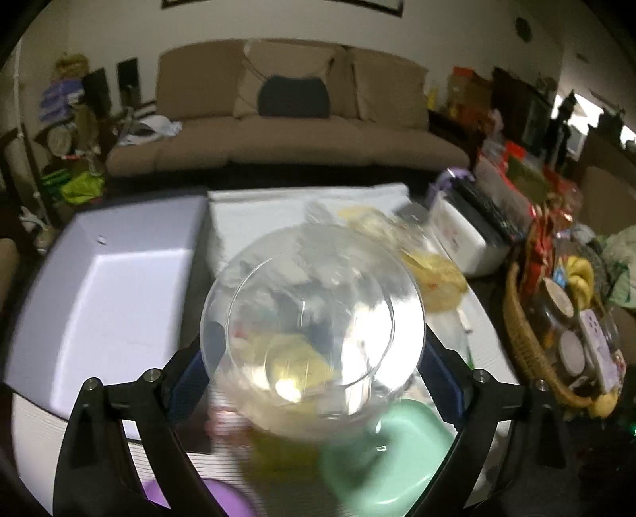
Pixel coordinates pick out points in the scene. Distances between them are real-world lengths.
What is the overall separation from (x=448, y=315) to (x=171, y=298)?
38.9 centimetres

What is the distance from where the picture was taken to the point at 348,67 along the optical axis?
1.167 m

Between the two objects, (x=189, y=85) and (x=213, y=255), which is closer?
(x=213, y=255)

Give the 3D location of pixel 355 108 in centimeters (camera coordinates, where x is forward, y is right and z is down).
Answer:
(130.5, 24.6, -91.6)

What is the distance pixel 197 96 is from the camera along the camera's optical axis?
1.080 metres

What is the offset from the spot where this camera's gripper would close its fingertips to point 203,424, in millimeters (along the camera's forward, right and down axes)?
(48, -109, 128)

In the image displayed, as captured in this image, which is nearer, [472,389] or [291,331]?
[472,389]

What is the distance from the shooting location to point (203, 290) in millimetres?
270

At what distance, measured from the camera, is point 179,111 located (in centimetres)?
110.9

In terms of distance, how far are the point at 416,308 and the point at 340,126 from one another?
120.7cm

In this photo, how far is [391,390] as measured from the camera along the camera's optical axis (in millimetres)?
76

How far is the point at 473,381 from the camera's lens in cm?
6.4

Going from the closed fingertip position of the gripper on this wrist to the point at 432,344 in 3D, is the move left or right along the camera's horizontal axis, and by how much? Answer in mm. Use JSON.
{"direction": "right", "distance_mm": 48}

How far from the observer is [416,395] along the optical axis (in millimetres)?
241

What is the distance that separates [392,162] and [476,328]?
0.897 meters

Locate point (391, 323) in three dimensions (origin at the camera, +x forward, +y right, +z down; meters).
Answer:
(0.088, 0.029, 0.025)

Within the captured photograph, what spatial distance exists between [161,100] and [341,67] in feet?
3.677

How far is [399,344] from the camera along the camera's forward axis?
0.276 feet

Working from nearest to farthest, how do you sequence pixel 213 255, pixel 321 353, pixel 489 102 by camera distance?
pixel 321 353
pixel 213 255
pixel 489 102

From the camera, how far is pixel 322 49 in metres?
1.052

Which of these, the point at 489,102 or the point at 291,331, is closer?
the point at 291,331

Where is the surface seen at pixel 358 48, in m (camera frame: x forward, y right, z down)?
(1.144, 0.275, -1.347)

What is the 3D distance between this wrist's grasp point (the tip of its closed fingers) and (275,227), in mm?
344

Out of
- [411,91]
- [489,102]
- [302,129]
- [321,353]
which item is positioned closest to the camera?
[321,353]

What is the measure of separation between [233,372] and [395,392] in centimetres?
6.0

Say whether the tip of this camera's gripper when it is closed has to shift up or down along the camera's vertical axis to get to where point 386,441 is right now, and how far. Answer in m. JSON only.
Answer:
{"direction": "down", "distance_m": 0.170}

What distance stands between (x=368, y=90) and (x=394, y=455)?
5.303ft
